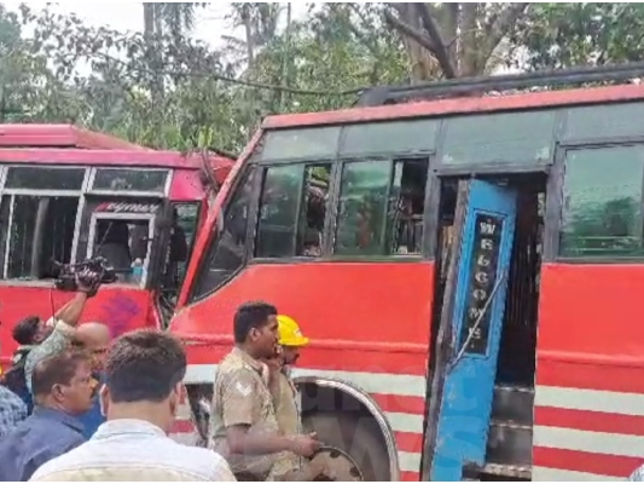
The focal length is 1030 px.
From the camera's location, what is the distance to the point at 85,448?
2424 millimetres

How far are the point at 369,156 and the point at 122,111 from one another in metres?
8.71

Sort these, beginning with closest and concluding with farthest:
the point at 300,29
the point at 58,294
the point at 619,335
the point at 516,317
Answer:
the point at 619,335 → the point at 516,317 → the point at 58,294 → the point at 300,29

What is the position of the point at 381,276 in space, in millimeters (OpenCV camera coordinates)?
(330, 192, 5718)

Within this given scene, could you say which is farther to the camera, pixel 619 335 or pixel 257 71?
pixel 257 71

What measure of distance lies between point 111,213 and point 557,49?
4.73 meters

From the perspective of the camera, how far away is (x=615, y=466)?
492 cm

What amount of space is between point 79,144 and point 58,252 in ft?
3.30

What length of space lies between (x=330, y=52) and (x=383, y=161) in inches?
243

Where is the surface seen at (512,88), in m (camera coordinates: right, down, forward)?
(1.14, -0.91, 6.14)

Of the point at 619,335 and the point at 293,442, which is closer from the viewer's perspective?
the point at 293,442

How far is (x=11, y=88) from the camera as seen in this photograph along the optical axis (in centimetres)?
1623

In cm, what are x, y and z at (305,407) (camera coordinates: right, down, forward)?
(-10, 96, 596)

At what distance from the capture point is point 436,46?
8.51 m

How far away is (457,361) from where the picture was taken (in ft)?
17.9

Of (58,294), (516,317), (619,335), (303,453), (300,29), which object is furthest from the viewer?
(300,29)

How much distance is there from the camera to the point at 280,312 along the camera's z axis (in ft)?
19.6

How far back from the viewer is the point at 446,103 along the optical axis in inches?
228

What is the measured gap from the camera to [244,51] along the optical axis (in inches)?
625

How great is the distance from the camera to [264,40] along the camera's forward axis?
1456cm

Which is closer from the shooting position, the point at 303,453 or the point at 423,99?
the point at 303,453

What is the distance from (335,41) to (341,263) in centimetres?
623

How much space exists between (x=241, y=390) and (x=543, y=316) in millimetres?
1892
